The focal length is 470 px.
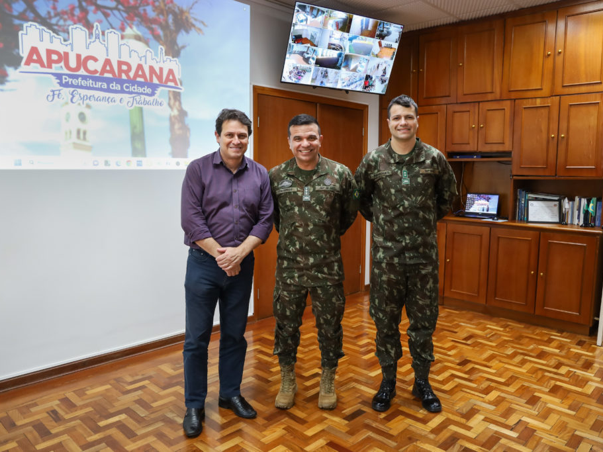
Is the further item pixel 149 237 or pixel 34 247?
pixel 149 237

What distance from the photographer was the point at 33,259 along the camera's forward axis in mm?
2848

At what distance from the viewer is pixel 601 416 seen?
8.48 ft

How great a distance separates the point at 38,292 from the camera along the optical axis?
2881 millimetres

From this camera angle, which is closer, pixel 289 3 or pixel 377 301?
pixel 377 301

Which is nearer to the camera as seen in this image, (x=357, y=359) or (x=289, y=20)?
(x=357, y=359)

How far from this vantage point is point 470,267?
177 inches

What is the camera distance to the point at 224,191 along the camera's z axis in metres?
2.37

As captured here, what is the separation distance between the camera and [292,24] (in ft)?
12.1

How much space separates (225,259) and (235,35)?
2.21 m

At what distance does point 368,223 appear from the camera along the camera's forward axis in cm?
520

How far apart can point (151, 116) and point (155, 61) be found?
374 mm

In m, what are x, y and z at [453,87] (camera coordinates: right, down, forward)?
(1.46, -1.34, 4.55)

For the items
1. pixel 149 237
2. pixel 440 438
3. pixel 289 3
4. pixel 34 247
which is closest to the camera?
pixel 440 438

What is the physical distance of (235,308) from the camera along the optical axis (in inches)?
97.8

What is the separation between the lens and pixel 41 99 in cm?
278

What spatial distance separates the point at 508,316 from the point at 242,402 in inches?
112

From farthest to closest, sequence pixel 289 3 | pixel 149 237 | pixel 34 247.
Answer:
pixel 289 3 → pixel 149 237 → pixel 34 247

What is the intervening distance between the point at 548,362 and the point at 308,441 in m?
1.99

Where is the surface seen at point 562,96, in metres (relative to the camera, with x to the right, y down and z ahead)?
(2.18, -1.08, 3.97)

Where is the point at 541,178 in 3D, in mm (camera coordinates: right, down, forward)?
(2083, -414, 4134)

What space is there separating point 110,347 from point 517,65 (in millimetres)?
4047

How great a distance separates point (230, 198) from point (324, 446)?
50.7 inches
